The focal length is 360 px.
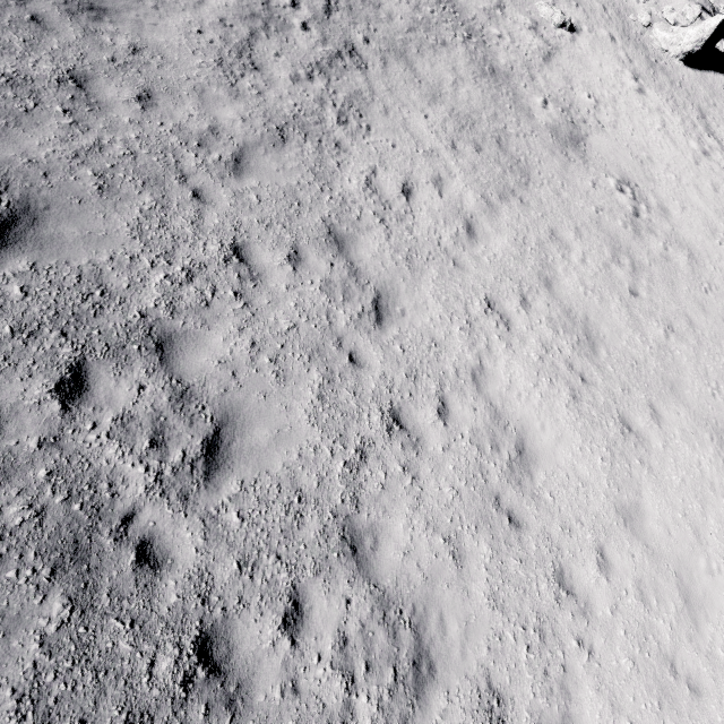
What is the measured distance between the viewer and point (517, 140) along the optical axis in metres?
12.6

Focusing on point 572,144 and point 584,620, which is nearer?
point 584,620

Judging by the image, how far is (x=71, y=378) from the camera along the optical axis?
4.65 metres

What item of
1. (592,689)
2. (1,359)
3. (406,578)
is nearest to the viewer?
(1,359)

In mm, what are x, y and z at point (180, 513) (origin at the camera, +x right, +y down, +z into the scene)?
(-2314, 1925, 4613)

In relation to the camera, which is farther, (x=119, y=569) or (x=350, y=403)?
(x=350, y=403)

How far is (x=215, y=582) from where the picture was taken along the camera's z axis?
14.7 ft

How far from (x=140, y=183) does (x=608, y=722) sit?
38.3 feet

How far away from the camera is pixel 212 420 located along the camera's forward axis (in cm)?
521

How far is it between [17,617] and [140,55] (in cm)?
950

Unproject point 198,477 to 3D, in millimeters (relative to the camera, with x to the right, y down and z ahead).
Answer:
(-2193, 1555, 4855)

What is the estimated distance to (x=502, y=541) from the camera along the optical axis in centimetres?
638

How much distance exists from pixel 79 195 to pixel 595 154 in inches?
656

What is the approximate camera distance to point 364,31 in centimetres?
1193

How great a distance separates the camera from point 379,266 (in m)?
7.91

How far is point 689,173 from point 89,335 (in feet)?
74.0

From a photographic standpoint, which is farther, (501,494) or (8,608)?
(501,494)

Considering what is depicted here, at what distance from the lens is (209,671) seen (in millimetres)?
4121

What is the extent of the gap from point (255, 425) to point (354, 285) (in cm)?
352

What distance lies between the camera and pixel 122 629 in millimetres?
3932

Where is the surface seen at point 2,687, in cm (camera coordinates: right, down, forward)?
(-335, 304, 338)

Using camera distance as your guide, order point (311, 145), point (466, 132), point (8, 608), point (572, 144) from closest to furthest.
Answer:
point (8, 608) < point (311, 145) < point (466, 132) < point (572, 144)

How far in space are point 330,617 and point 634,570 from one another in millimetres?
6079
